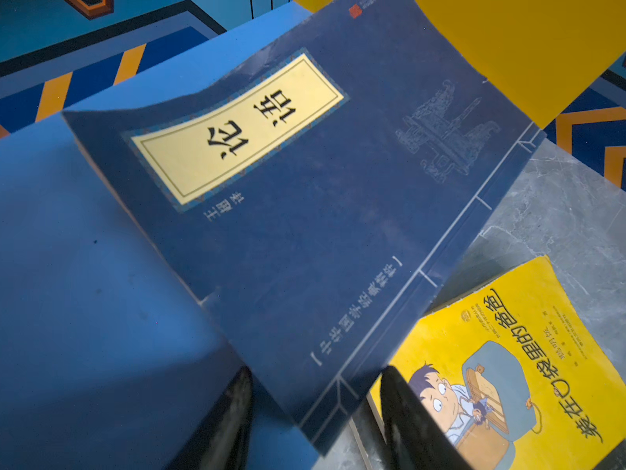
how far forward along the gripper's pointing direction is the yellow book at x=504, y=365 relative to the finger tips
9cm.
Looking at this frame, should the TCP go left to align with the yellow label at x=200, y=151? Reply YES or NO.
YES.
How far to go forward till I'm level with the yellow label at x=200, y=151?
5cm.
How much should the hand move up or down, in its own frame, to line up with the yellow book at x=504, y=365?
Down by 11cm.
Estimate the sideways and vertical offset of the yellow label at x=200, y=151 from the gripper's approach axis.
Left by 5cm / up by 7cm.
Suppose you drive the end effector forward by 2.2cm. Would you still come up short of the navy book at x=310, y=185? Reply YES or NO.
YES.
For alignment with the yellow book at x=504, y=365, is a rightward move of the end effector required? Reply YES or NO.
YES.
